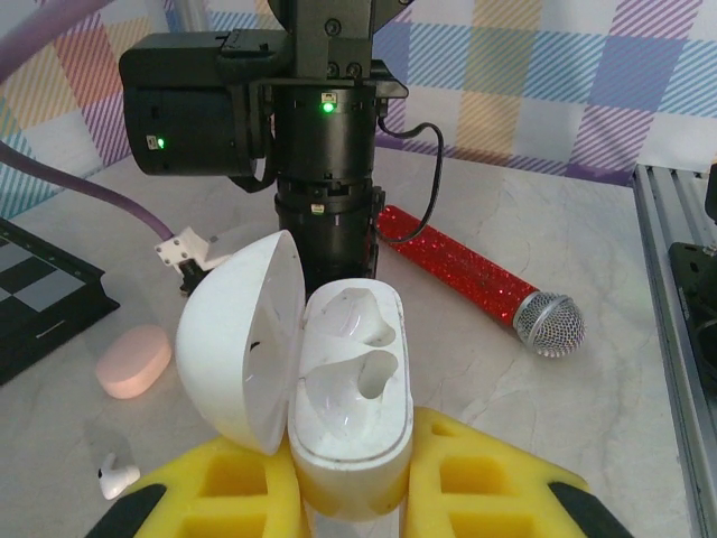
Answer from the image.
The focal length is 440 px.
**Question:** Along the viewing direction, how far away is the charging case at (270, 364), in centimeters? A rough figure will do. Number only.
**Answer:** 7

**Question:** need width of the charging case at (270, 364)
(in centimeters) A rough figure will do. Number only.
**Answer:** 4

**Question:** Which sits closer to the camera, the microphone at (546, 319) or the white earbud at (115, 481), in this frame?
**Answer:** white earbud

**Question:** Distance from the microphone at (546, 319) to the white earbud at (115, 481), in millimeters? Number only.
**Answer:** 312

